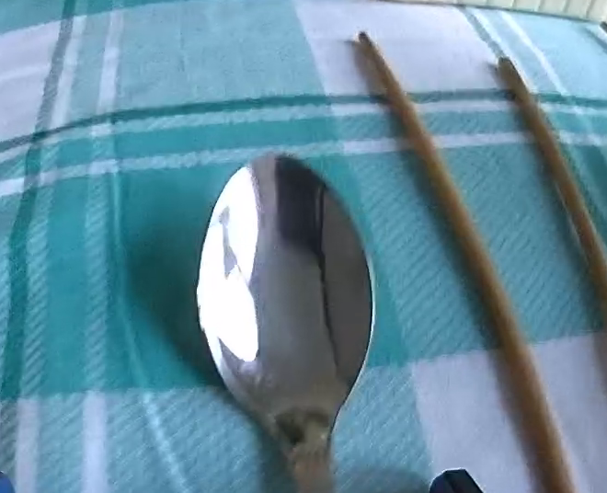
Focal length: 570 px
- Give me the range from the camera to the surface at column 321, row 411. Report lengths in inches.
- Its depth is about 4.8 inches.
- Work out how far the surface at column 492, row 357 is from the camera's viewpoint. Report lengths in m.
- Close to 0.136 metres.
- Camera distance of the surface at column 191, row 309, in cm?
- It's roughly 13.8 centimetres from the lens.
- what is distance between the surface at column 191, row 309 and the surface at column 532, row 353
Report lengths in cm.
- Roughly 8.8 centimetres in a straight line.
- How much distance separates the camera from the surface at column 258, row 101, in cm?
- Around 18.7 centimetres.
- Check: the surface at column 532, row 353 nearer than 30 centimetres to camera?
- yes
